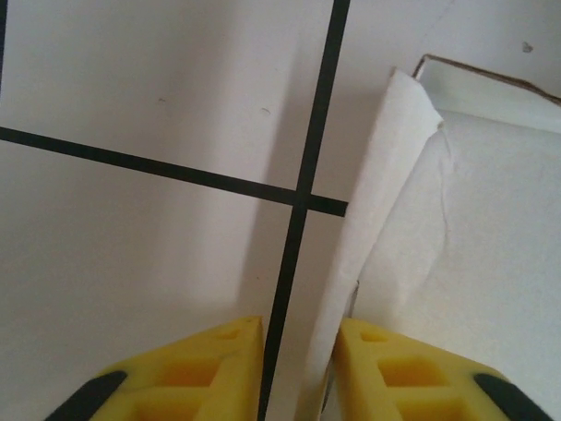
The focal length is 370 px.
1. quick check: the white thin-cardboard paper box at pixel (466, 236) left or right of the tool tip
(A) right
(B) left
(A)
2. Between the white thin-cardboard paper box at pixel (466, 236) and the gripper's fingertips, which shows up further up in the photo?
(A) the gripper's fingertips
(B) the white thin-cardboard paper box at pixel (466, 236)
(B)
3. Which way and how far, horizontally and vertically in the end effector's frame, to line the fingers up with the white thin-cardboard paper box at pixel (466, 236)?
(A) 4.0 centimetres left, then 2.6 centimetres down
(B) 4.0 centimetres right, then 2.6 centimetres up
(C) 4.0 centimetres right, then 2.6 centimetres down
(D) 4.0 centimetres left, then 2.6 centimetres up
(B)
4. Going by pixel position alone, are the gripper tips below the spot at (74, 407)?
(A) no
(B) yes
(A)
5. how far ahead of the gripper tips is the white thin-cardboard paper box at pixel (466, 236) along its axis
0.5 centimetres
